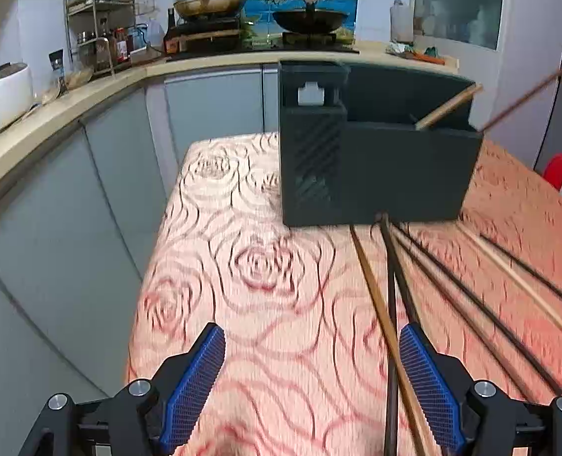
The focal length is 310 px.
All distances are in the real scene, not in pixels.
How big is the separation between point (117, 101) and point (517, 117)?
1344 mm

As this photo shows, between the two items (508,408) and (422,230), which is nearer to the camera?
(508,408)

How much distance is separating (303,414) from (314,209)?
0.20 meters

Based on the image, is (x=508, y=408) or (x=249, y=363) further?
(x=249, y=363)

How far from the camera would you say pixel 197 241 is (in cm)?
31.2

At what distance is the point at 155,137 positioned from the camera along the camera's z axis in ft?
3.69

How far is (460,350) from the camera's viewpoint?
0.634 feet

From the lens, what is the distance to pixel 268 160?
45.6 cm

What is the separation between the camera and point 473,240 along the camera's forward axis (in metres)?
0.29

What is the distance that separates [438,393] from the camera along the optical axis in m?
0.07

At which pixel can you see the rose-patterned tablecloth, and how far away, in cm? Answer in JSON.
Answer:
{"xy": [260, 319], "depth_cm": 23.2}

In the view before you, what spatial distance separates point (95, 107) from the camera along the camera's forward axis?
0.68 m

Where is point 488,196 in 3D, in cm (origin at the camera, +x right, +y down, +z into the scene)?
(30.2, -5.2, 37.3)

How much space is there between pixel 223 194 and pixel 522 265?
37.0cm

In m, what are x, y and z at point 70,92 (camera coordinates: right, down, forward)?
(-0.785, -0.513, 0.845)

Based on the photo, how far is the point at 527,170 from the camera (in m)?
0.46

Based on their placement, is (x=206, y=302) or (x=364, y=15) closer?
(x=206, y=302)

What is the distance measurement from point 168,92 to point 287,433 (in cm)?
115.5
